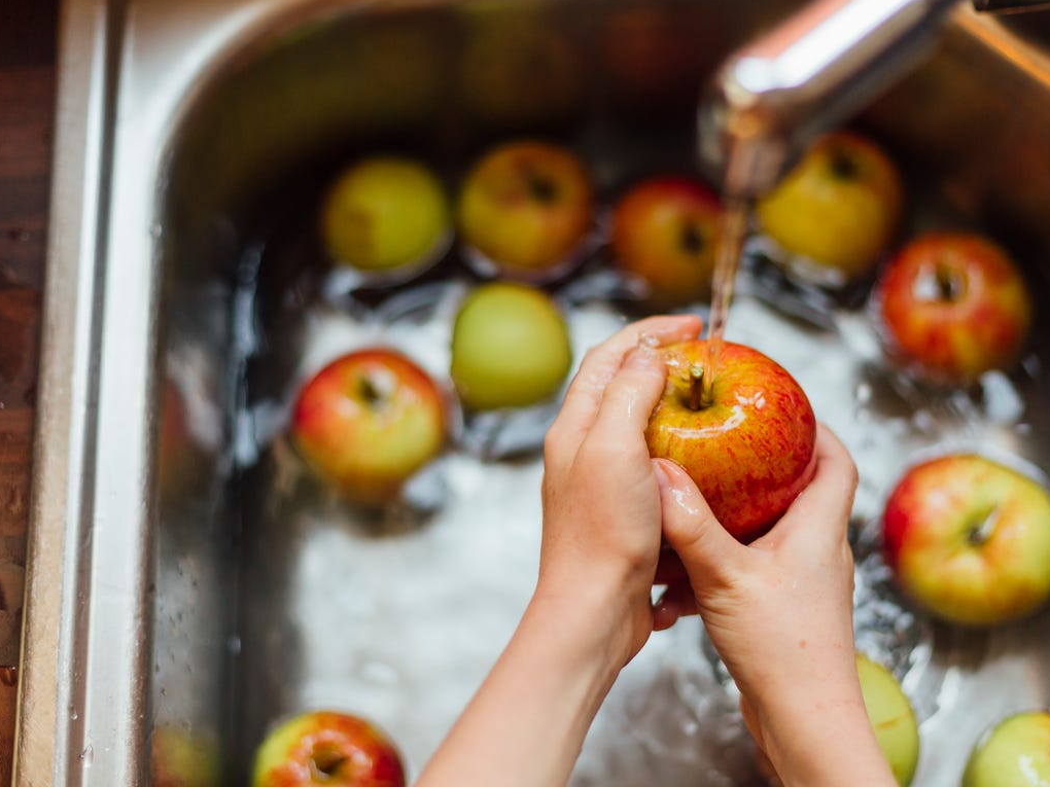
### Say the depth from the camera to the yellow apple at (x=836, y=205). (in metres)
Roughly 0.727 metres.

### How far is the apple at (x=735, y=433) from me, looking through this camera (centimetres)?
Looks like 56.9 centimetres.

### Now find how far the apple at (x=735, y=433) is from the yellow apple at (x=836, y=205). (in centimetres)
It's about 19.4 centimetres.

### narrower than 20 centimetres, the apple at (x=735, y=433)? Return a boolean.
true

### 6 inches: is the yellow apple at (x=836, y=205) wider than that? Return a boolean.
false

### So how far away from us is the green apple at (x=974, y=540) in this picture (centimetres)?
67.3 centimetres from the camera.

